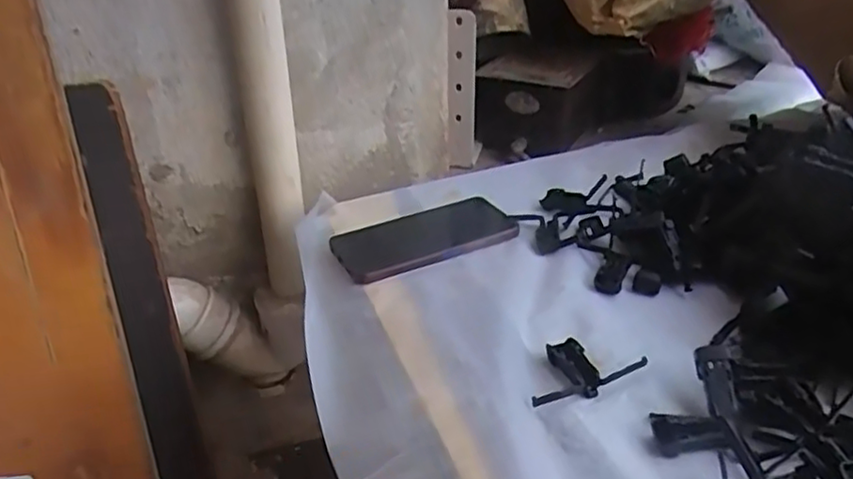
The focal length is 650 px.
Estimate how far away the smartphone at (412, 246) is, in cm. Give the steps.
Edges: (340, 263), (509, 216)
True size across the line of sight ≈ 16.4 cm
Size in pixels = √((509 − 340)² + (263 − 216)²) = 175 px
Depth = focal length × true size ÷ size in pixels = 650 × 16.4 ÷ 175 = 60.9 cm
